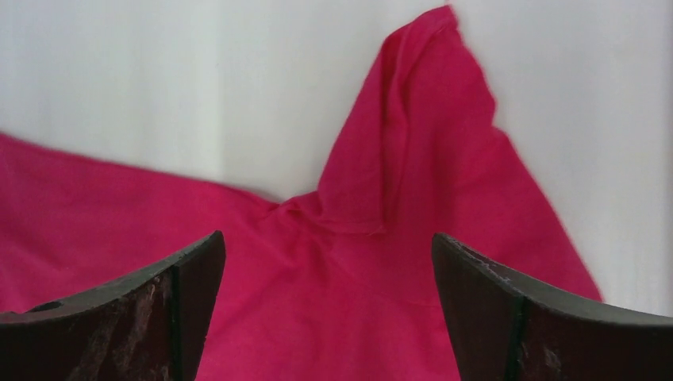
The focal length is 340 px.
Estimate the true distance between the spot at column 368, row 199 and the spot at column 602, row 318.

15.8cm.

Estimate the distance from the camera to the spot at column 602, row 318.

6.2cm.

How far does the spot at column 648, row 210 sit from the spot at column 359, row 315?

17.1cm.

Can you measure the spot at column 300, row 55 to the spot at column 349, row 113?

5.5cm.

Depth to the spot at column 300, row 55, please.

23.3cm.

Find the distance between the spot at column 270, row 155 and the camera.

23.9cm.

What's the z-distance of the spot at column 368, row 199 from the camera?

21.7cm.

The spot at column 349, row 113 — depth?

22.2cm.

